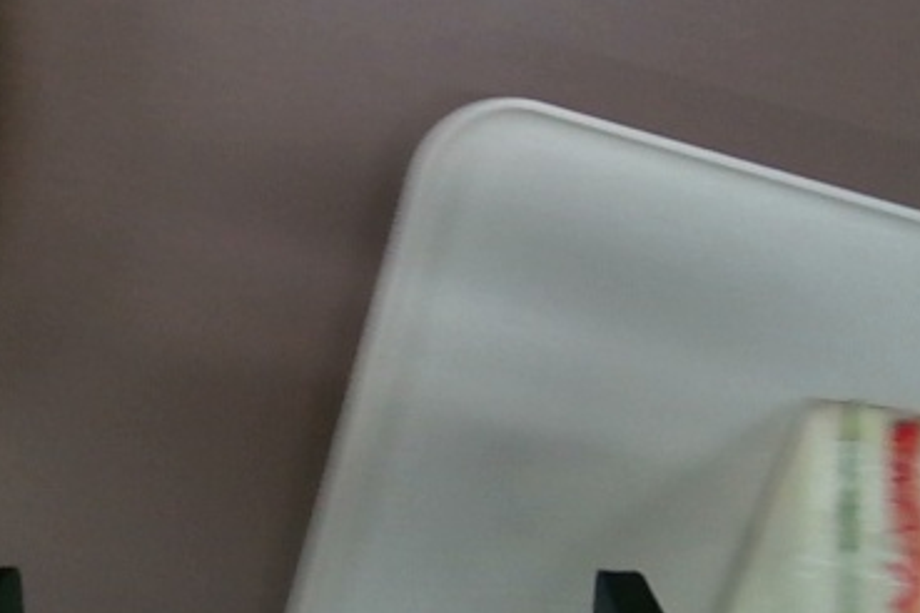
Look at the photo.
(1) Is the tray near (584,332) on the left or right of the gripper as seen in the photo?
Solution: right
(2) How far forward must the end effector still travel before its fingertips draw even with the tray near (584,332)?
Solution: about 18.2 centimetres
